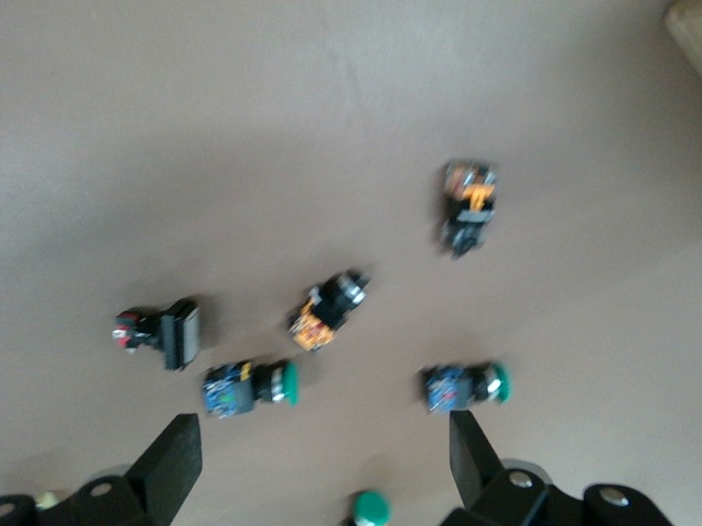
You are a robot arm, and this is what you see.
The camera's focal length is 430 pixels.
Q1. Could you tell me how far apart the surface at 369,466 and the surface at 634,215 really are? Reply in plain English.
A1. In the real scene, the surface at 369,466 and the surface at 634,215 are separated by 361 millimeters, point to point.

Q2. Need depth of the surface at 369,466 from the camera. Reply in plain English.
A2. The surface at 369,466 appears at a camera distance of 445 millimeters.

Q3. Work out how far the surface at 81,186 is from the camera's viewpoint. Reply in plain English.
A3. The surface at 81,186 lies at roughly 315 millimeters from the camera.

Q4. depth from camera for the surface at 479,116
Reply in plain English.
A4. In this image, the depth of the surface at 479,116 is roughly 343 millimeters.

